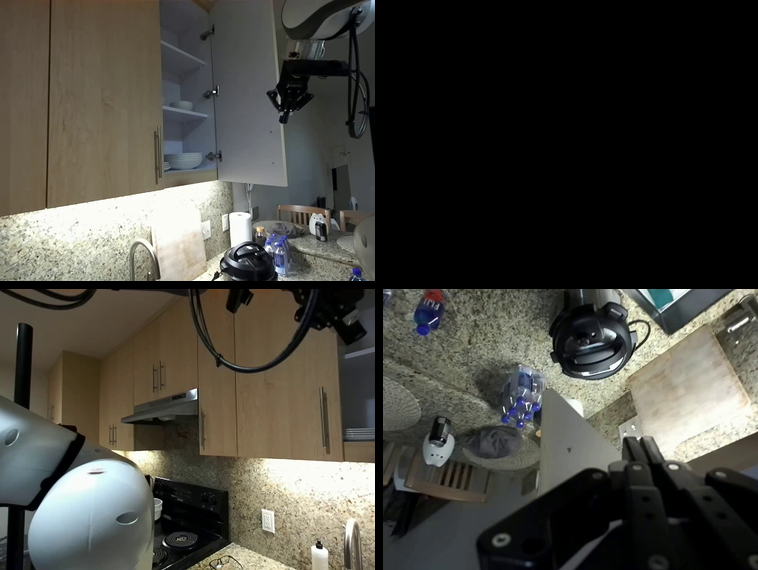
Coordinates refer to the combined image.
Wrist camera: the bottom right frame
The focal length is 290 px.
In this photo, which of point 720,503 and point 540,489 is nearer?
point 720,503

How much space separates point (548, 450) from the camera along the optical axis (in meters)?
0.371

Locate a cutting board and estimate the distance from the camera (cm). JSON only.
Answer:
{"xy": [690, 383], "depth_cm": 98.8}

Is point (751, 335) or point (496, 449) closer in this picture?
point (751, 335)

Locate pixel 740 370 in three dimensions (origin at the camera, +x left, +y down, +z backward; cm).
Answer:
(-56.3, -19.7, -91.7)

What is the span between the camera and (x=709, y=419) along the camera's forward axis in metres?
0.909

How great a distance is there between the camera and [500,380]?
3.928 feet

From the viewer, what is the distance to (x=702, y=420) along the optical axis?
92.4 centimetres

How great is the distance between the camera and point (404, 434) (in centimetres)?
130.3

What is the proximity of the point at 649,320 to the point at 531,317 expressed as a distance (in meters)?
0.412

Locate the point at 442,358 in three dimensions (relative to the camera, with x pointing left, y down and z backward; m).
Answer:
(0.472, -0.263, -1.094)

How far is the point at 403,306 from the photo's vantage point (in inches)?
36.45

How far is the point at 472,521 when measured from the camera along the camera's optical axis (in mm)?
2028

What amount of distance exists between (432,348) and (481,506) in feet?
4.120

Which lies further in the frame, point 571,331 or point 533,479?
point 533,479

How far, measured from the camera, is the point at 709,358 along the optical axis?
950 millimetres

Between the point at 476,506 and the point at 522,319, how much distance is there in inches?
59.83

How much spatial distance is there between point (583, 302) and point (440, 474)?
4.443ft
